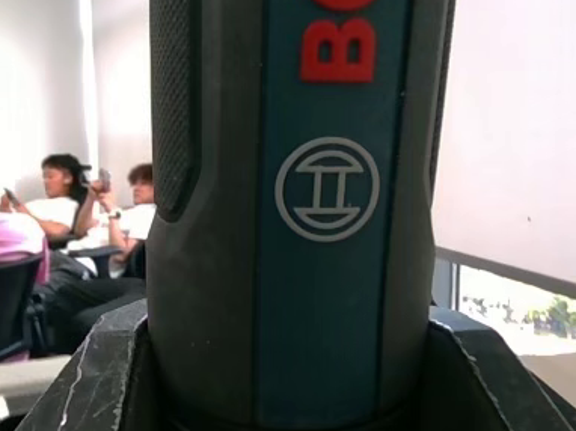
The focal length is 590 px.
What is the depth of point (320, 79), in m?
0.061
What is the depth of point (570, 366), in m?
0.733
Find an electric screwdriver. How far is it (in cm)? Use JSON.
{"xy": [300, 17], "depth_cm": 5.9}
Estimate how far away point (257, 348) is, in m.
0.068
